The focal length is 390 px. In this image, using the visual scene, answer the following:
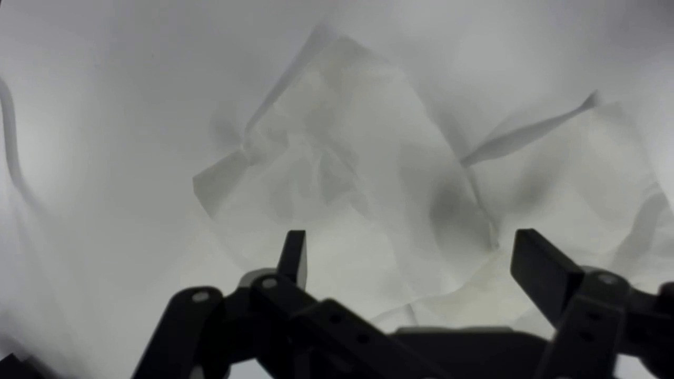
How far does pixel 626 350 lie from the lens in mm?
114

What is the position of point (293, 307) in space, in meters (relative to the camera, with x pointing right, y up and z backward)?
(-0.012, -0.030, -0.101)

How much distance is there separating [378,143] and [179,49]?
0.111 m

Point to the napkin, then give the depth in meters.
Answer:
(352, 190), 0.194 meters

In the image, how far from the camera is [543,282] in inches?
5.37

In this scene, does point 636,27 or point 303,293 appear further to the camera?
point 636,27

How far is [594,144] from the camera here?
0.159m

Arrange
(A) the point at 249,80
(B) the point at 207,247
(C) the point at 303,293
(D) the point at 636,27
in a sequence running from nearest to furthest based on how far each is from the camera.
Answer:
1. (C) the point at 303,293
2. (D) the point at 636,27
3. (A) the point at 249,80
4. (B) the point at 207,247

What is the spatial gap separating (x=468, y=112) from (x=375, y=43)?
5.1cm

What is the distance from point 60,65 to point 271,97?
0.127m

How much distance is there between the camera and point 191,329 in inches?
3.71

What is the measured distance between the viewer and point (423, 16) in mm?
164

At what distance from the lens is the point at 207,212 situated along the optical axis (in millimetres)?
219

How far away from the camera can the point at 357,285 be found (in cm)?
21.0

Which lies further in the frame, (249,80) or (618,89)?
(249,80)

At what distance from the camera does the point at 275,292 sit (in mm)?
110

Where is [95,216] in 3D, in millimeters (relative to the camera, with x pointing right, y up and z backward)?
(-152, -16, -241)

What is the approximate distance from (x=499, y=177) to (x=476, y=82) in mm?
43
